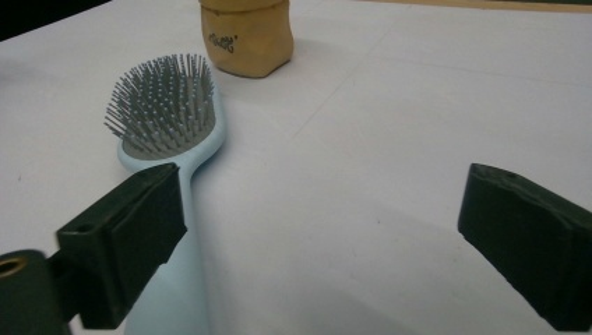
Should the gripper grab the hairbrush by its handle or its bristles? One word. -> Handle
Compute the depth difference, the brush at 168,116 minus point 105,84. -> -0.109 m
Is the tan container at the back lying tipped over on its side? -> No, it's standing upright.
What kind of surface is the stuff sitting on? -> It's all on a flat, whitish tabletop.
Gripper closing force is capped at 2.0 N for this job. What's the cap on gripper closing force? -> The closing force is capped at 2.0 N.
